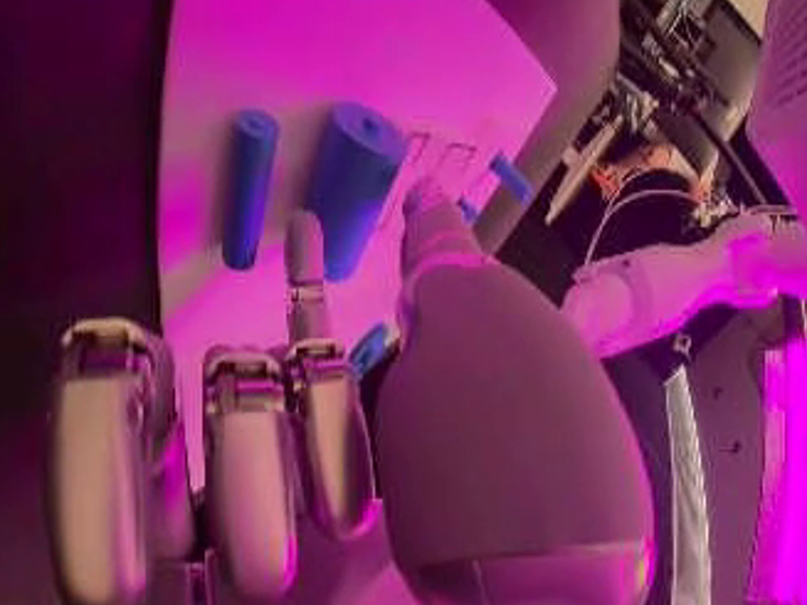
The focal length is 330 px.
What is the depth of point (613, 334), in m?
0.400
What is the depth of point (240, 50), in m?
0.085
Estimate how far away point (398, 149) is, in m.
0.123
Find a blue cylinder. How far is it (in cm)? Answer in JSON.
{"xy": [252, 146], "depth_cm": 9.7}
